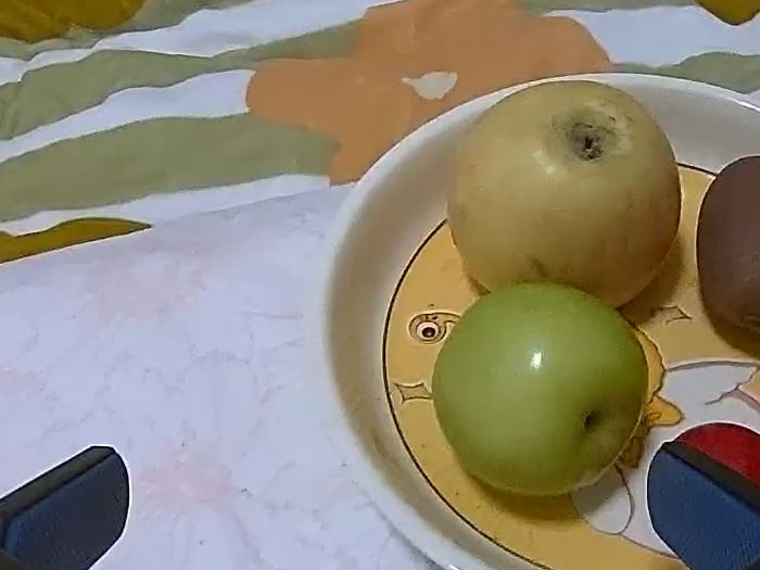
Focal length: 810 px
Can the hand, opened 10 centimeters, get around the green apple at (541, 369)? Answer yes or no.
yes
the depth at the red cherry tomato at (758, 453) in cm? A rough figure will do.
20 centimeters
Give me the range from the camera to the yellow apple at (565, 178). Answer in cm. A rough figure will do.
22 centimeters
Which of the white plate at (396, 207) and the green apple at (541, 369) is at the front, depth-wise?
the green apple
Give an estimate of the distance between the red cherry tomato at (758, 453) and the white plate at (396, 207). Answer in cm. A rough figure will do.
14 centimeters
